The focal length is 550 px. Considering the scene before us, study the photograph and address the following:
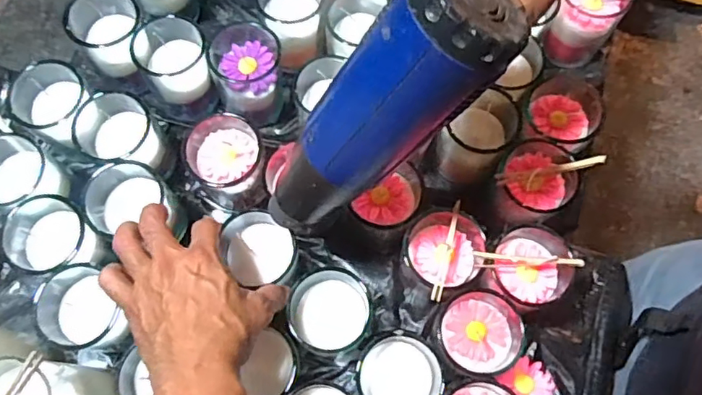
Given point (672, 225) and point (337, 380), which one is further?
point (672, 225)

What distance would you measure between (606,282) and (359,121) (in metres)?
0.371

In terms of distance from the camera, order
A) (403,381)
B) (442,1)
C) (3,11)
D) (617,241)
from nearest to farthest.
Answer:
(442,1), (403,381), (617,241), (3,11)

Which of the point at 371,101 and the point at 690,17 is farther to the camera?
the point at 690,17

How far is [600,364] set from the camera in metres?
0.532

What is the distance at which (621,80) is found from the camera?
1.446 meters

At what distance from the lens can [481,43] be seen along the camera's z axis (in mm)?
269

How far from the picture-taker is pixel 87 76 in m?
0.591

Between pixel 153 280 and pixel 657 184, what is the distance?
1312 mm

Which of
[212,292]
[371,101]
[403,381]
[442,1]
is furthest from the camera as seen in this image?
[403,381]

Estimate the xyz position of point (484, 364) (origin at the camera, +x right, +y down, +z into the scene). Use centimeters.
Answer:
(11.3, 14.1, 46.6)

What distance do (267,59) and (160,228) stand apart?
0.224 meters

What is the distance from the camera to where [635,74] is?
1452mm

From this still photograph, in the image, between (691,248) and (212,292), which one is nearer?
(212,292)

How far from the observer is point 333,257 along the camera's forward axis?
566mm

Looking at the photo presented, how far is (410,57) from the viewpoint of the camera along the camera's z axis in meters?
0.286

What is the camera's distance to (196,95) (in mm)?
567

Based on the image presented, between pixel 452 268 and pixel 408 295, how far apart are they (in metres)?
0.076

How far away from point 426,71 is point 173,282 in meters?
0.236

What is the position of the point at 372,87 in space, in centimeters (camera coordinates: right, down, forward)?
(1.2, -6.1, 31.0)

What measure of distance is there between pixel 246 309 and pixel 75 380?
15.1 centimetres

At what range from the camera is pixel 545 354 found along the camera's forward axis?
1.736ft

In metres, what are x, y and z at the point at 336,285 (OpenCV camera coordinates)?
(-0.013, 0.080, 0.498)
